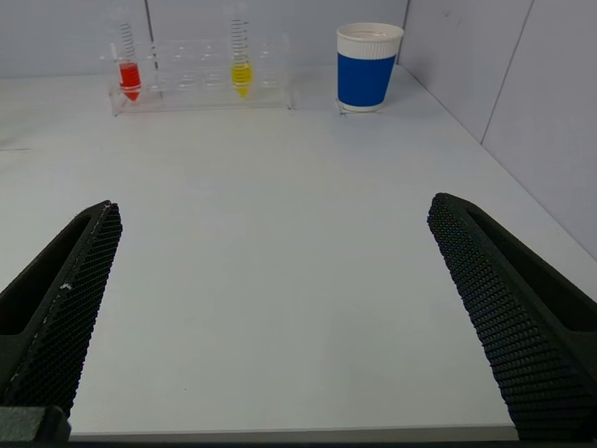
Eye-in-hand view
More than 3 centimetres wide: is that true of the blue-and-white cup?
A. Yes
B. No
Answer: A
